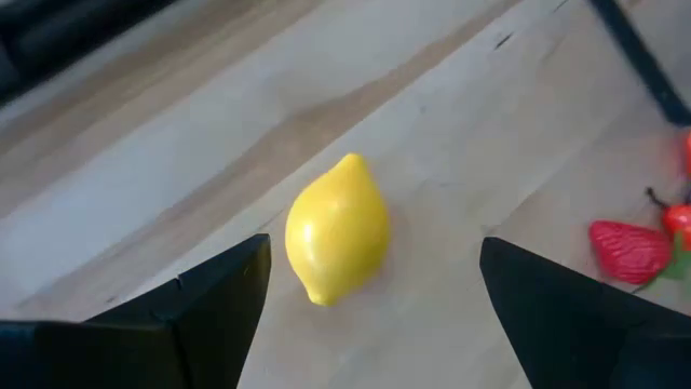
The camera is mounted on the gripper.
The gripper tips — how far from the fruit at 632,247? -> 15.4 cm
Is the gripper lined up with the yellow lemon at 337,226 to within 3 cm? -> yes
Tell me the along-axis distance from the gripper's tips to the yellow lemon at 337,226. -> 2.8 cm
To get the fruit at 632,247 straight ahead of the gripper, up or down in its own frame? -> down
